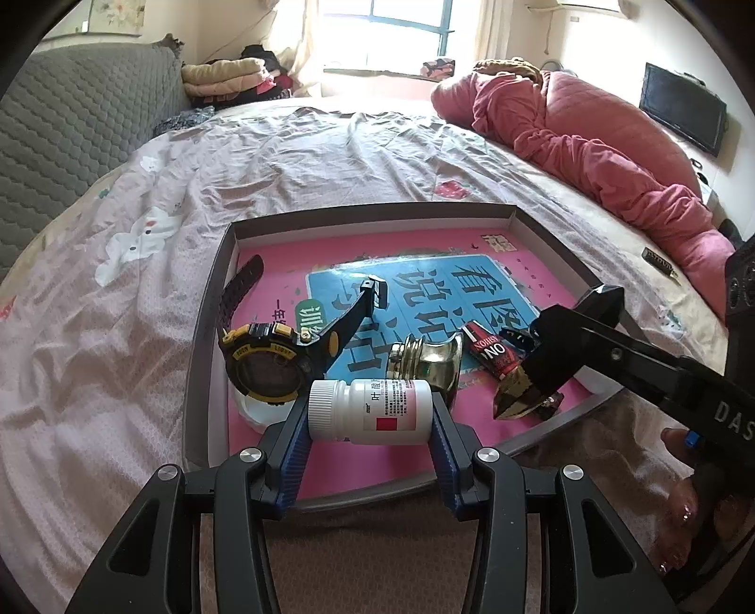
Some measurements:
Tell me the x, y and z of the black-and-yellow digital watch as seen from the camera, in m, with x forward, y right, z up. 0.116, -0.042, -0.016
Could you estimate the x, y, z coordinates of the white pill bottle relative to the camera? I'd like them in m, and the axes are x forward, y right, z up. 0.102, -0.002, -0.032
